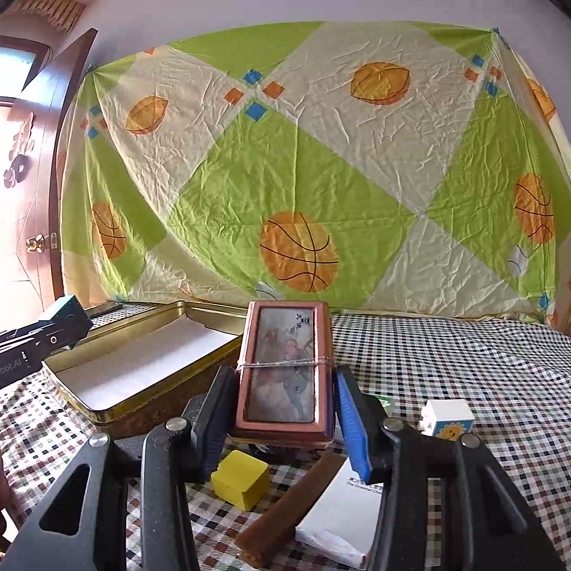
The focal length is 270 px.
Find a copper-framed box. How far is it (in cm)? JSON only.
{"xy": [309, 429], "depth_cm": 9.3}
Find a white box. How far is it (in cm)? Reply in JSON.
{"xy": [339, 526], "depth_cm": 10.1}
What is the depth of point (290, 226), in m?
0.508
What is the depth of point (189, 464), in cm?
6.5
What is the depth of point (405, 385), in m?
0.280
